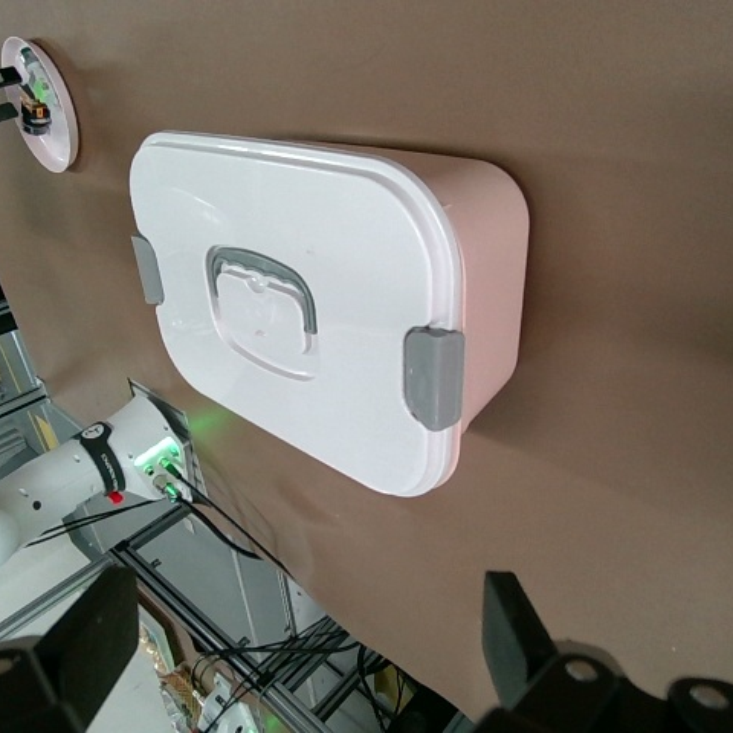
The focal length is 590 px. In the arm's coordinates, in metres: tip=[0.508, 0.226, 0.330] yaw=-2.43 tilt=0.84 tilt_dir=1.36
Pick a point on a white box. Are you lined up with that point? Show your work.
White box: at (307, 338)
Going straight down, the gripper lands at: (683, 245)
Error right in the picture ≈ -0.188 m
Error up in the picture ≈ -0.073 m
Picture right, in the arm's axes = (cos(yaw), sin(yaw)) = (cos(-2.43), sin(-2.43)) = (-0.757, -0.653)
Picture up, in the arm's axes = (-sin(yaw), cos(yaw)) = (0.653, -0.757)
Move = error right × picture right + error up × picture up = -0.188 × (-0.757, -0.653) + (-0.073) × (0.653, -0.757) = (0.095, 0.178) m
Goal = tip + move = (0.508, 0.226) + (0.095, 0.178) = (0.603, 0.404) m
Distance to move = √(0.095² + 0.178²) = 0.202 m
Lined up (within 0.02 m)? 0.202 ≥ 0.02, so no
